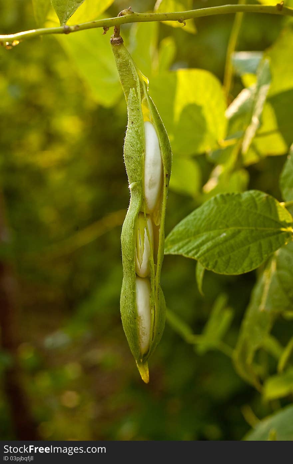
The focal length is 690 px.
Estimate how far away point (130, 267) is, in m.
0.236
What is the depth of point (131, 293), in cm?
23.7
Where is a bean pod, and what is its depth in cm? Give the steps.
Pixel: (144, 212)
Edges: (120, 38), (146, 382)
Apparent span = sqrt((146 - 120)**2 + (382 - 38)**2) = 345 px
Physical span ~ 11.8 cm
Distance from the camera = focal length * physical span / apparent span = 690 * 11.8 / 345 = 23.6 cm
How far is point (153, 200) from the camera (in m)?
0.239
